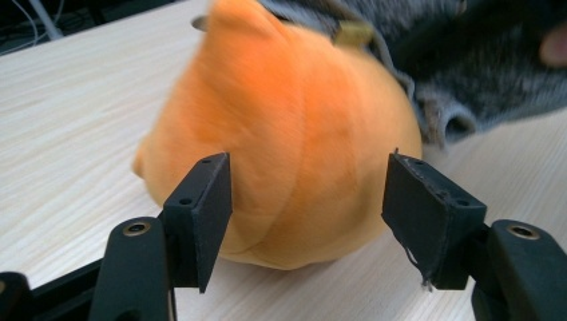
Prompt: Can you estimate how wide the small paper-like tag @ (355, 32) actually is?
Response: 11 mm.

